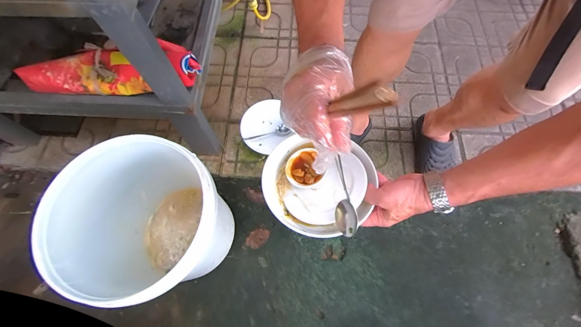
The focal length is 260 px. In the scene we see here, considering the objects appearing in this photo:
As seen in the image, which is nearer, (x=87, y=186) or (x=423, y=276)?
(x=87, y=186)

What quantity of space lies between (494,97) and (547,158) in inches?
10.29

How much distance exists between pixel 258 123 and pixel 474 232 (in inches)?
29.43

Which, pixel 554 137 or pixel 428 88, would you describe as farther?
pixel 428 88

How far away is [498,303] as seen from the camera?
711 millimetres

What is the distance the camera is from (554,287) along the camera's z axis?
710 mm

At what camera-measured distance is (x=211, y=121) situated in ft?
2.914

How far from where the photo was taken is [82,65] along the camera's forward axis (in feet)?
1.877

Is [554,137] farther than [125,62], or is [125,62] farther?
[125,62]

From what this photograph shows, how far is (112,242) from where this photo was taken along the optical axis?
61.0 cm

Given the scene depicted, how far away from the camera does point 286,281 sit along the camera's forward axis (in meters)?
0.724

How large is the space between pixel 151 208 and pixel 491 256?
1005mm

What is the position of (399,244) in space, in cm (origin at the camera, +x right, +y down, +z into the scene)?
(31.9, 23.9, 75.1)

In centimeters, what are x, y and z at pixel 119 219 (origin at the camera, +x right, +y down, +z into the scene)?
(-42.0, 13.6, 62.7)

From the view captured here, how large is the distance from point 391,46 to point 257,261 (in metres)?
0.637

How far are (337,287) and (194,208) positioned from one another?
1.578 ft

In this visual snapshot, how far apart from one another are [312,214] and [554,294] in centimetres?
79.0

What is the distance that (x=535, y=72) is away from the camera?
15.25 inches

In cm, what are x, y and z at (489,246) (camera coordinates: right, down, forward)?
(59.1, 24.7, 76.2)

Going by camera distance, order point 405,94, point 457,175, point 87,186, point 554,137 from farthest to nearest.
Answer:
point 405,94 → point 87,186 → point 457,175 → point 554,137

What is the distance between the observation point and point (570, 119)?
0.286 metres

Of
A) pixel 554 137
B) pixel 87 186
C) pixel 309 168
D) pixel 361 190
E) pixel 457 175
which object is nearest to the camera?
pixel 554 137

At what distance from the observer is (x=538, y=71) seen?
1.264 feet
